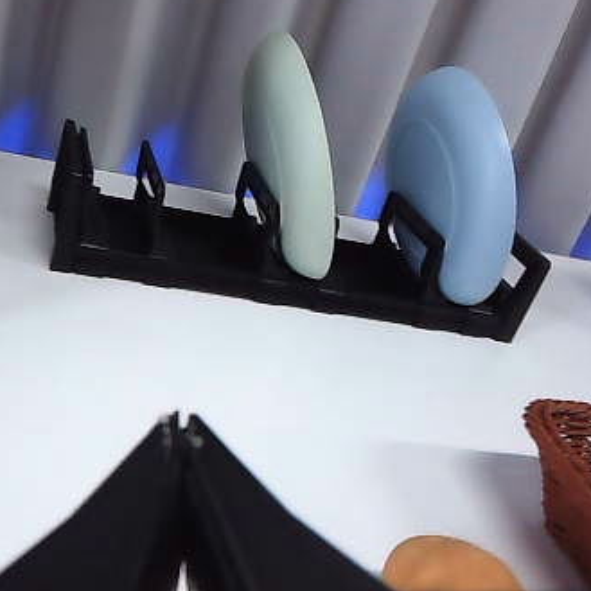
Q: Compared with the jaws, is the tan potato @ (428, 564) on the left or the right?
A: Right
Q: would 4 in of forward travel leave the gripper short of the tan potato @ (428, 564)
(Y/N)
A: Y
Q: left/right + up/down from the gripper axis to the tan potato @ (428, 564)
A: 4.2 in to the right; 6.7 in down
